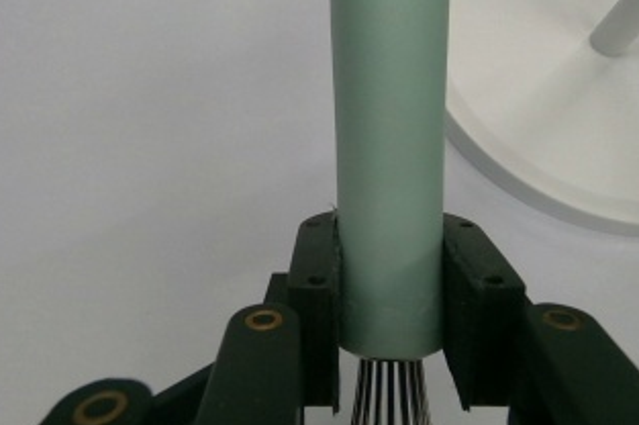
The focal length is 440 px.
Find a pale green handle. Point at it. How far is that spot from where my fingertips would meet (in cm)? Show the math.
Where the fingertips would meet: at (376, 254), depth ≈ 11.4 cm
Pale green handle: at (388, 11), depth ≈ 7.8 cm
Forward = object depth - fingertip depth = 7.8 - 11.4 = -3.6 cm
Right of the fingertips ≈ -0.1 cm
Down from the fingertips ≈ -4.5 cm
Distance = √(forward² + right² + down²) = √((-3.6)² + (-0.1)² + (-4.5)²) = 5.8 cm
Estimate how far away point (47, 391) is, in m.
0.16
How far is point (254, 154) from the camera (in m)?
0.20
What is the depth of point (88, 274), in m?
0.17
